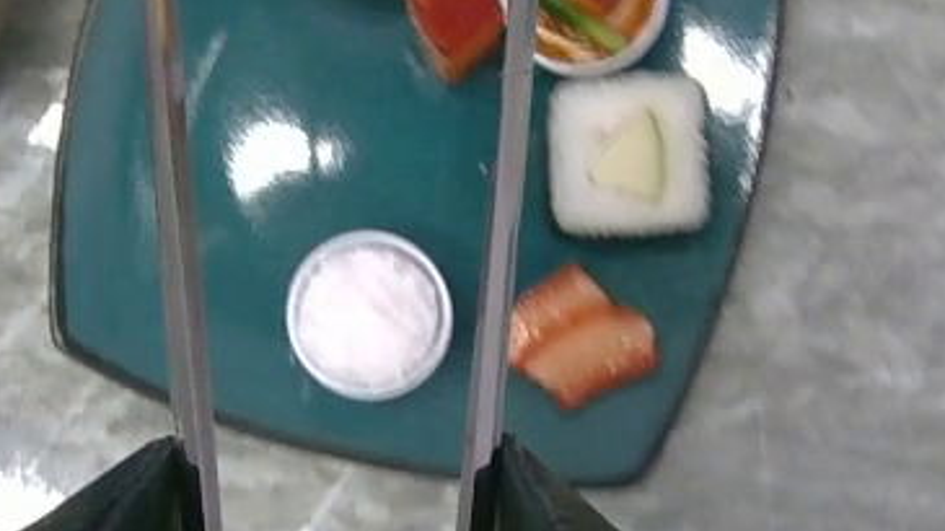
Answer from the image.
[request] To get the sushi cube at (625, 133) to the horizontal middle of the wrist-camera image, which way does it need to be moved sideways?
[reply] Left.
[request] Is the sushi cube at (625, 133) less broad than 3 inches?
[reply] Yes.
[request] what sideways direction should the teal plate at (327, 133) move in to be centred in the image horizontally?
[reply] Right.
